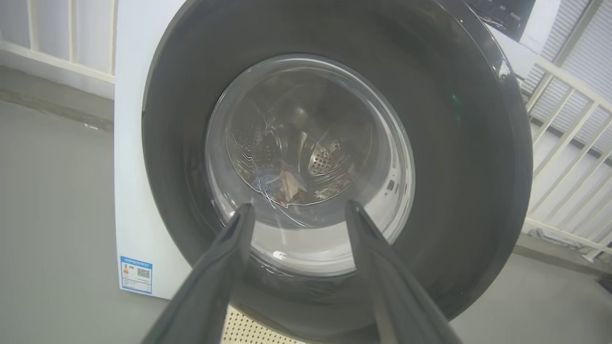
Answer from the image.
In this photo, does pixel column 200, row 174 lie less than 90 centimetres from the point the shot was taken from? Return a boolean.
true
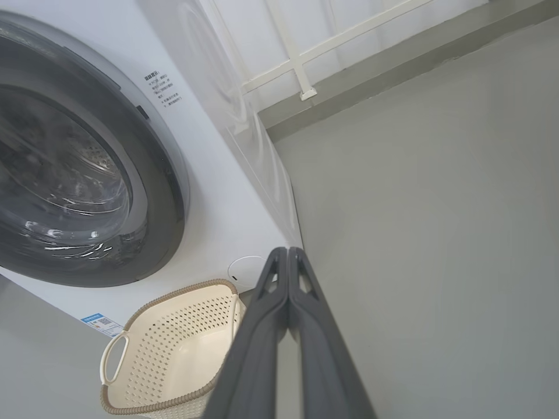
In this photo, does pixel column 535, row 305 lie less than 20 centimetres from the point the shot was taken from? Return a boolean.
false
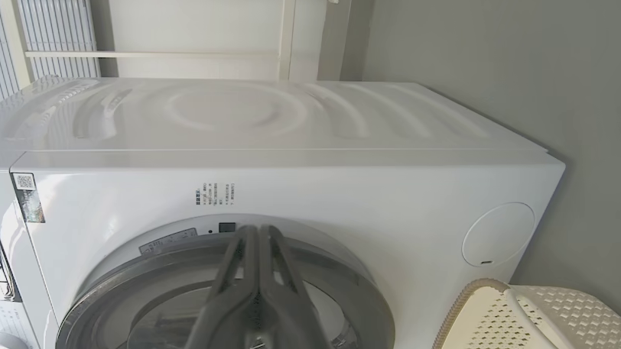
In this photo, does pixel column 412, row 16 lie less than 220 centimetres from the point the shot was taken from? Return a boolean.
true
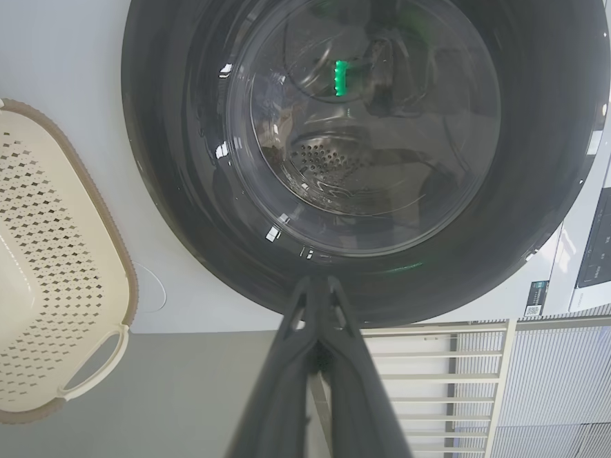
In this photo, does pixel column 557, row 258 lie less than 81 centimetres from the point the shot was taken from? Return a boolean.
true
